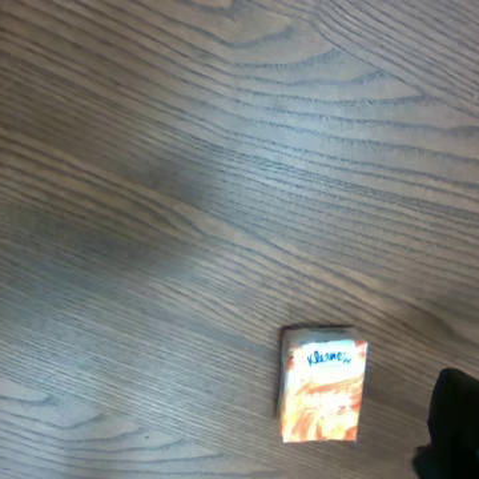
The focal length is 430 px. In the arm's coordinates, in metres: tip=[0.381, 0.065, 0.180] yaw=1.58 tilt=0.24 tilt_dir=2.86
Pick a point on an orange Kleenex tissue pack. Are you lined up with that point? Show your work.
Orange Kleenex tissue pack: pixel (322, 359)
Going straight down, the gripper lands at: (171, 228)
Error right in the image ≈ 0.096 m
Error up in the image ≈ -0.081 m
Image right, in the arm's axes = (cos(yaw), sin(yaw)) = (cos(1.58), sin(1.58)) = (-0.009, 1.000)
Image up, in the arm's axes = (-sin(yaw), cos(yaw)) = (-1.000, -0.009)
Move = error right × image right + error up × image up = 0.096 × (-0.009, 1.000) + (-0.081) × (-1.000, -0.009) = (0.080, 0.097) m
Target = tip + move = (0.381, 0.065) + (0.080, 0.097) = (0.461, 0.162) m
Length of the move = √(0.080² + 0.097²) = 0.126 m
Lined up (within 0.02 m)? 0.126 ≥ 0.02, so no
